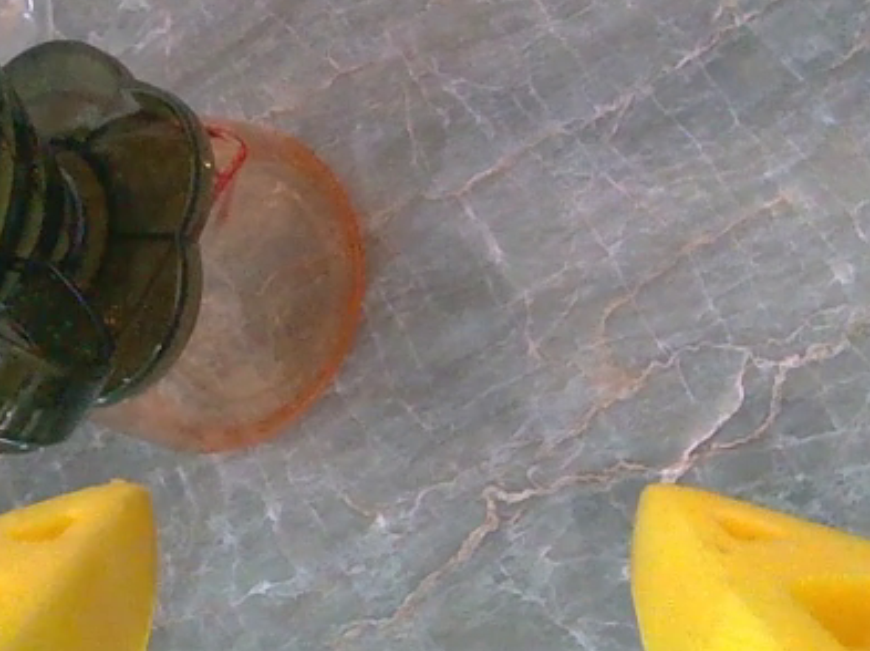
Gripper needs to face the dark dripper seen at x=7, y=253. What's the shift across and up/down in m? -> Left by 0.064 m, up by 0.002 m.
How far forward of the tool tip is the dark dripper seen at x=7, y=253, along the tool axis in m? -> About 0.057 m.
